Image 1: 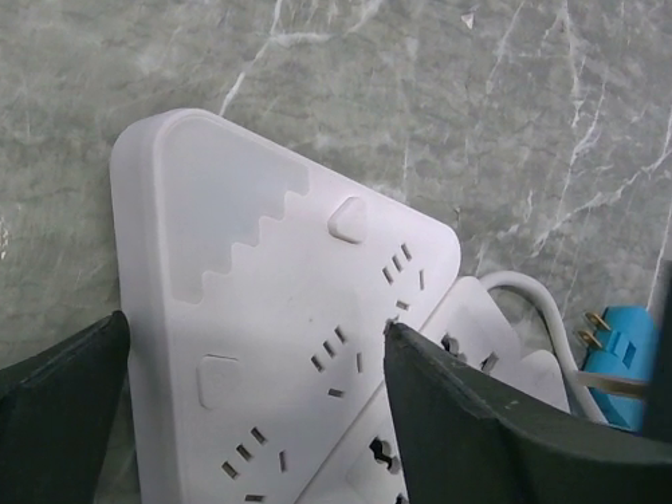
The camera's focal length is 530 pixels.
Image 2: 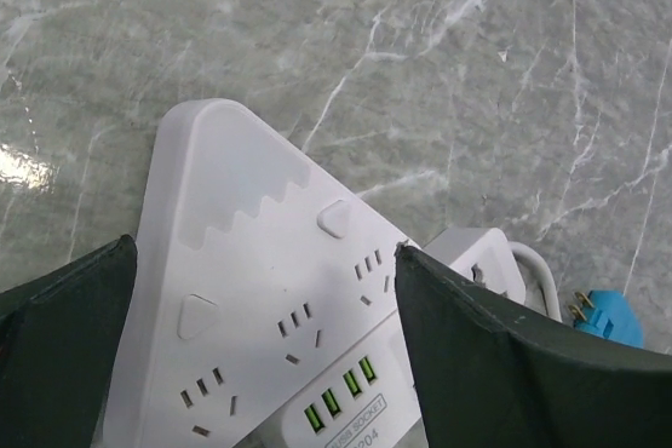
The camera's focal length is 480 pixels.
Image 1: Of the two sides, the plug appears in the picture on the right.
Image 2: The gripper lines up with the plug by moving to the right.
